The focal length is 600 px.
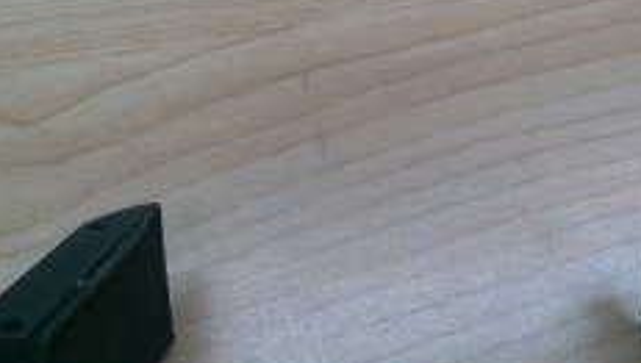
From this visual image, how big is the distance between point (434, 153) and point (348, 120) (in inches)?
0.74

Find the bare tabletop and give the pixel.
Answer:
(323, 81)

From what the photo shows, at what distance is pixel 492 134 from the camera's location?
120mm

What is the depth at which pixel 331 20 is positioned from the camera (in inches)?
5.39

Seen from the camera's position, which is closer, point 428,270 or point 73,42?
point 428,270

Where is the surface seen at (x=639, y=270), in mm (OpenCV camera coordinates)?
(58, 16, 105)

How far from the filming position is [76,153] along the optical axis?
12.2 centimetres

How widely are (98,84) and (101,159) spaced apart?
1.9 cm

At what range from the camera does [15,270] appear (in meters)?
0.11

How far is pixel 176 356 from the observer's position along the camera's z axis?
0.10 m

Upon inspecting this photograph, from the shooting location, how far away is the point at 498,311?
10.2 centimetres

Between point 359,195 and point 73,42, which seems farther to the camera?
point 73,42

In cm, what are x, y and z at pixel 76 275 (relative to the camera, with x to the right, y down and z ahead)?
(-2.8, 1.1, 7.1)

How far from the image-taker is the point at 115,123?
12.6 centimetres

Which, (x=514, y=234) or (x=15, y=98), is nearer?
(x=514, y=234)

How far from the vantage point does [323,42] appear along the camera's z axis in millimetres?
134

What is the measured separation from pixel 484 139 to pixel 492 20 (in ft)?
0.11

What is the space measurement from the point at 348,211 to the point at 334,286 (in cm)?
1.5
